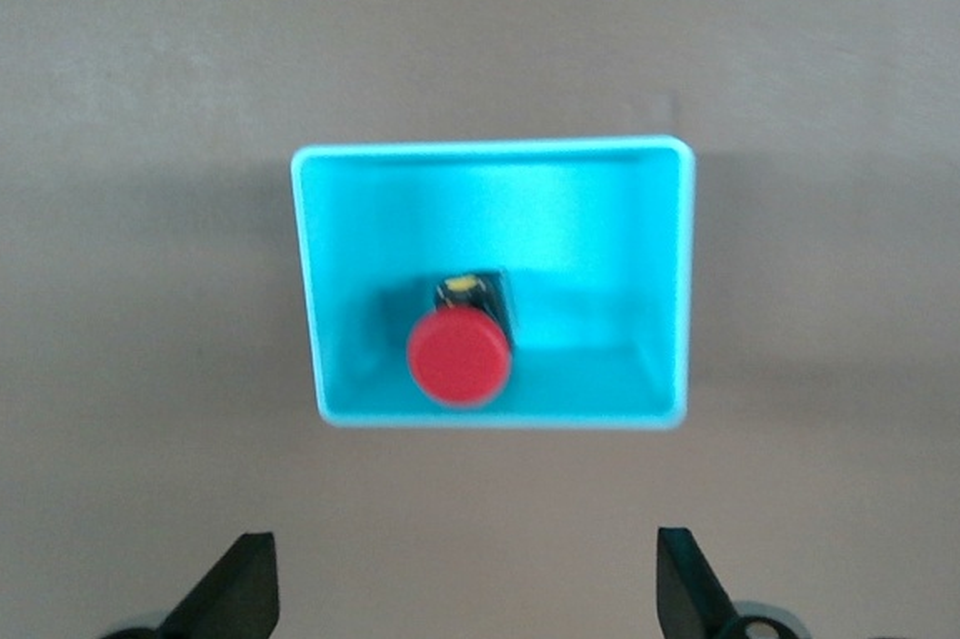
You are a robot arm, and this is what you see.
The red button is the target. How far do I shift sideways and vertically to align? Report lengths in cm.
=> 0.8 cm left, 3.7 cm up
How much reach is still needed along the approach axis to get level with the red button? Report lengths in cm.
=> about 7.6 cm
